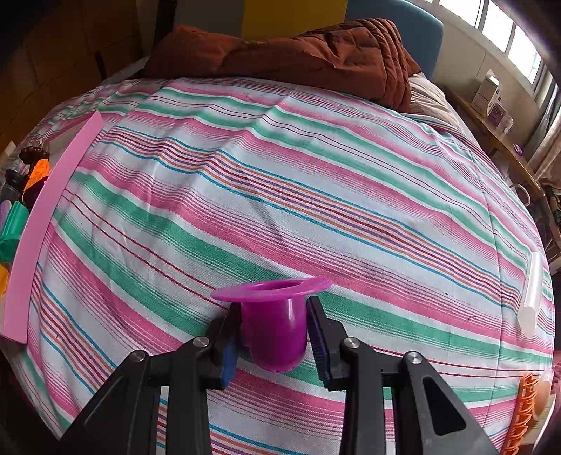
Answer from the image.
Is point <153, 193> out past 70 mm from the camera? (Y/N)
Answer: Y
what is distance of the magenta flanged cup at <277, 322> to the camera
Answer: Roughly 87 mm
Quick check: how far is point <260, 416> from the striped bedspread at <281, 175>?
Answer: Roughly 172 mm
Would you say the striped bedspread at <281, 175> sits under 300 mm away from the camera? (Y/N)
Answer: Y
